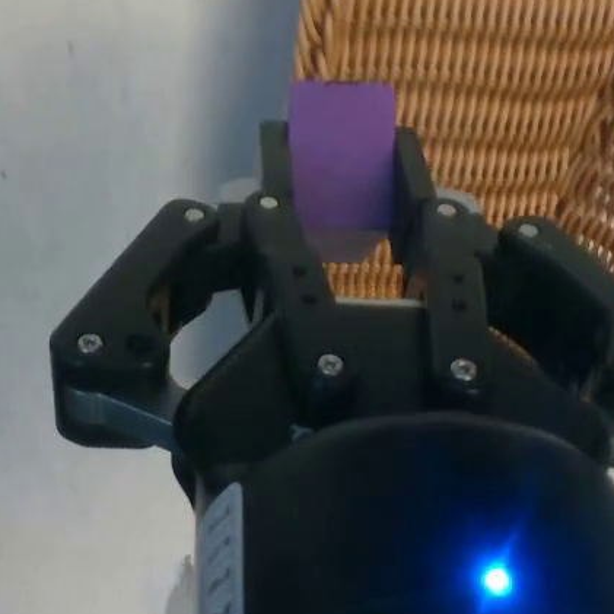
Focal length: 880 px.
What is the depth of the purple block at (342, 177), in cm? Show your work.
Actual size: about 3.8 cm
Edge pixels: (342, 83), (342, 234)
Size in the image = 234 - 83 = 151 px
Depth = focal length * actual size / size in the image = 880 * 3.8 / 151 = 22.1 cm
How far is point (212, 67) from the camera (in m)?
0.392
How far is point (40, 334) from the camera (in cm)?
47.1
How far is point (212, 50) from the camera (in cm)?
38.7
